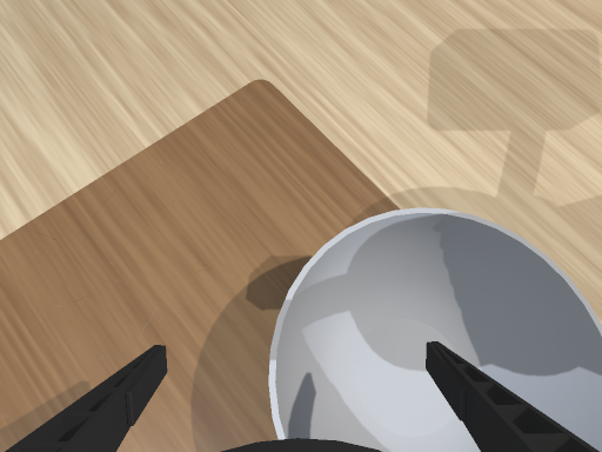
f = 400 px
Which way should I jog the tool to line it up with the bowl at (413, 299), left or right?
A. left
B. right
B
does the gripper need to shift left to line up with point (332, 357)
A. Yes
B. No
B
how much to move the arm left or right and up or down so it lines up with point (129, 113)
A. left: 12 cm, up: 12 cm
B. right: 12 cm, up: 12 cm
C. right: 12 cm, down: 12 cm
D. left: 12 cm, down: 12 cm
A
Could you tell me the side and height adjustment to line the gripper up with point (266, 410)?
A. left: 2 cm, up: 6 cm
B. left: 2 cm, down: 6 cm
B
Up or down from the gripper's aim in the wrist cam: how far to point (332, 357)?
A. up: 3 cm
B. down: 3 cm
B
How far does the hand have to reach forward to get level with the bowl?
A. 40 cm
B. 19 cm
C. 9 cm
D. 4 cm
C
